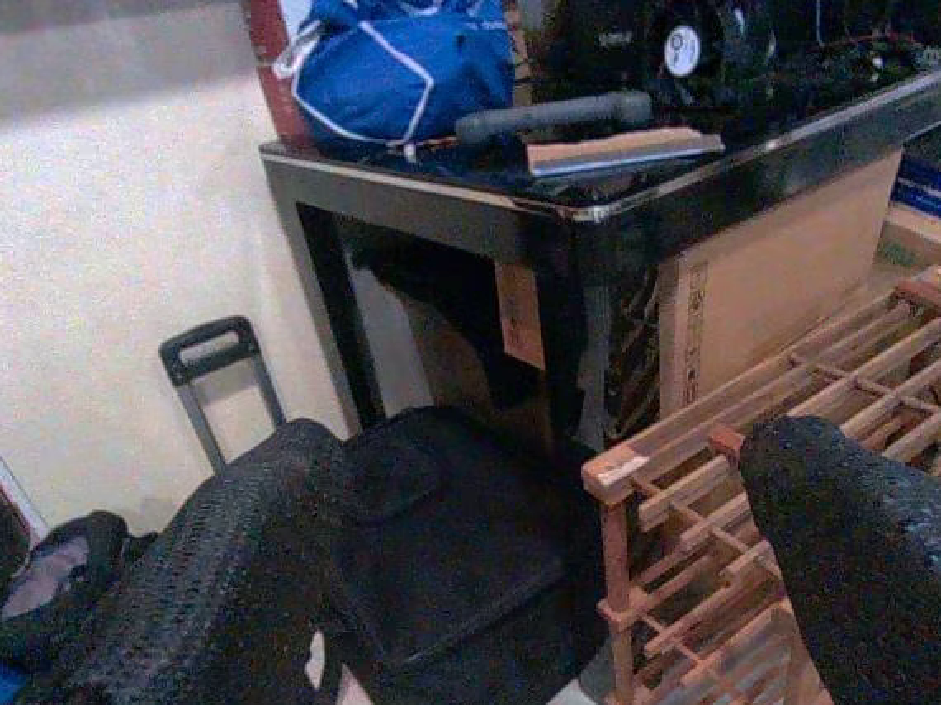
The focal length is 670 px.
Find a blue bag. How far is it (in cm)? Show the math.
Location: (383, 70)
Opposite edges: (276, 72), (512, 72)
Size in pixels = 512 - 276 = 236 px
Real size ≈ 28.4 cm
Depth = focal length × real size / size in pixels = 670 × 28.4 / 236 = 80.6 cm
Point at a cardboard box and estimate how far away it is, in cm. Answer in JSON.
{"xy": [758, 284], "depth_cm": 71.0}
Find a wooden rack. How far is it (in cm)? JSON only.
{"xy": [707, 644], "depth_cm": 64.9}
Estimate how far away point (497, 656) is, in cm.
79.0
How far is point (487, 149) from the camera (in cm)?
68.3
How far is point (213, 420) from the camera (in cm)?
106.7
